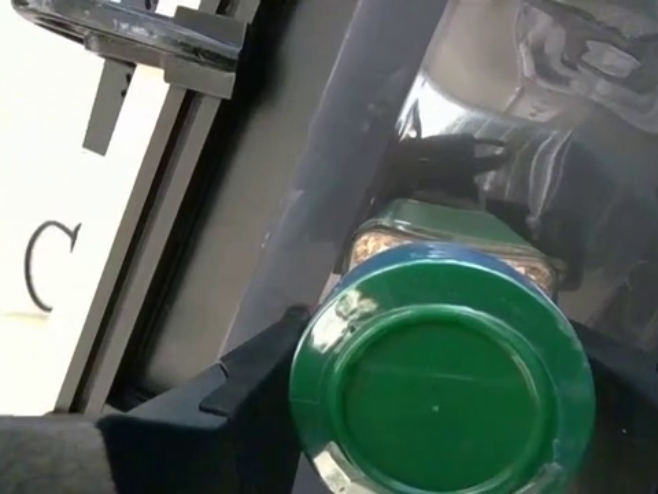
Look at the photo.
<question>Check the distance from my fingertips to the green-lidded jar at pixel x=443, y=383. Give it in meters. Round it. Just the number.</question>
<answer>0.04</answer>
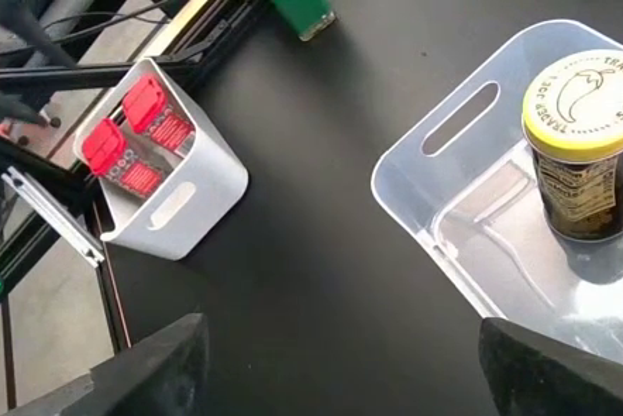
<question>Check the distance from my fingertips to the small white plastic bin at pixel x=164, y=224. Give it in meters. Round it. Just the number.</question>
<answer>0.33</answer>
